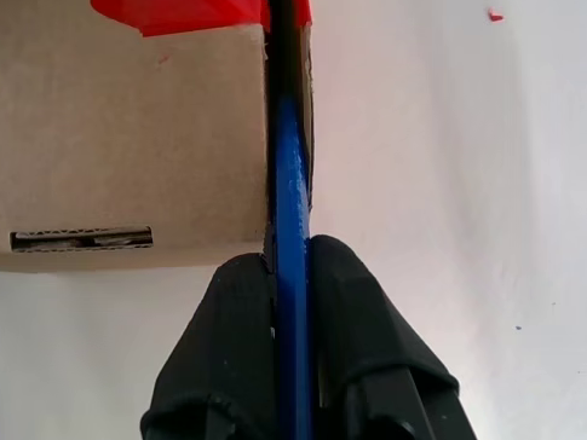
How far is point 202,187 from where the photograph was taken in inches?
3.83

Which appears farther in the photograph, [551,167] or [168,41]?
[551,167]

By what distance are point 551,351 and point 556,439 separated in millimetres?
27

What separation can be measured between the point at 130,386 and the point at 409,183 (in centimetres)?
11.6

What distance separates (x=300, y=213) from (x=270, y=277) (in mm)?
15

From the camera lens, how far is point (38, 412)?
0.156 meters

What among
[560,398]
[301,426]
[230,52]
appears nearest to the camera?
[301,426]

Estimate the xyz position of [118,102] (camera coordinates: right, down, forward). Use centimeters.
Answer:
(-3.9, -2.6, 10.2)

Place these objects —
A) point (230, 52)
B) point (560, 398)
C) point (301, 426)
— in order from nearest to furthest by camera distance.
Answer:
point (301, 426), point (230, 52), point (560, 398)

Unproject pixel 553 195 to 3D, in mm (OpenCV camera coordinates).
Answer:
(84, -8, 158)

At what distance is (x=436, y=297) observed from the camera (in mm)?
155

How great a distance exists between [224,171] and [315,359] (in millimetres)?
45

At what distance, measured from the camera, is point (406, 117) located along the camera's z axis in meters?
0.163

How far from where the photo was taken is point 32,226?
0.099 metres

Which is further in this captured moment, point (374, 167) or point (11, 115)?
point (374, 167)

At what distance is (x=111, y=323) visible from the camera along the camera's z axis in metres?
0.158

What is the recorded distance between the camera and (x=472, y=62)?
16.5cm

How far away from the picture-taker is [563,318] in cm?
15.3

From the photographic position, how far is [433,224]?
6.23 inches

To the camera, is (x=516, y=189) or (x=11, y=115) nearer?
(x=11, y=115)

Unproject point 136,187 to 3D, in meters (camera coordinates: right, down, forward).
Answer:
(-0.034, -0.007, 0.099)

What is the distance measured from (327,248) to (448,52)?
0.369ft

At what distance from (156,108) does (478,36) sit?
120mm
